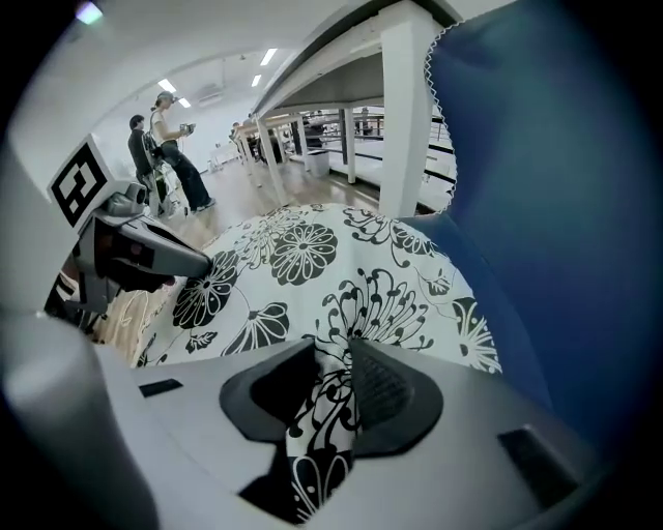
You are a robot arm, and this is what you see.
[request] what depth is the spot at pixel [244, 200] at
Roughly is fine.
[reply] about 60 inches
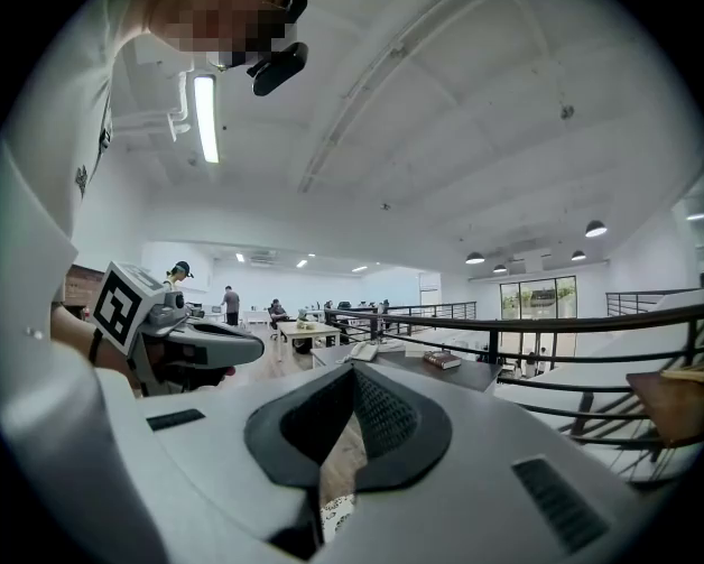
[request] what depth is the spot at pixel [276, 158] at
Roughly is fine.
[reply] about 90 inches
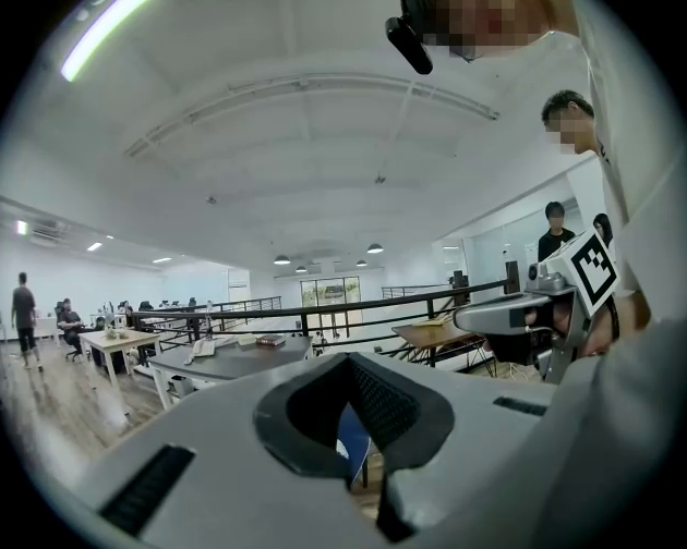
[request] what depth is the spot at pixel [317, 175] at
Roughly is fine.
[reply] about 126 inches
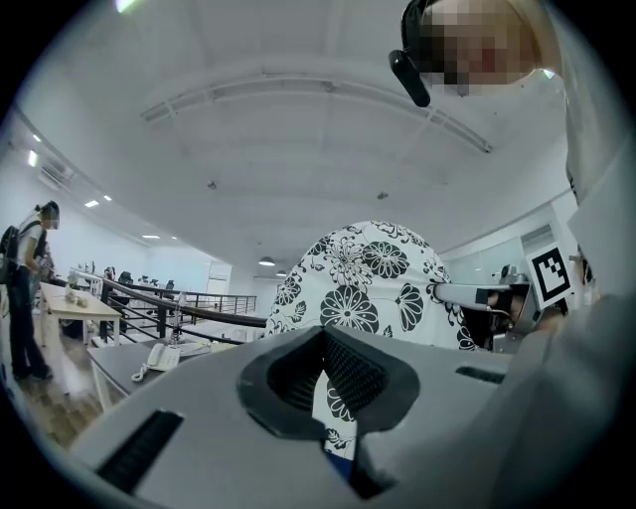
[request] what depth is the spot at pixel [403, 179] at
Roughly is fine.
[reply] about 109 inches
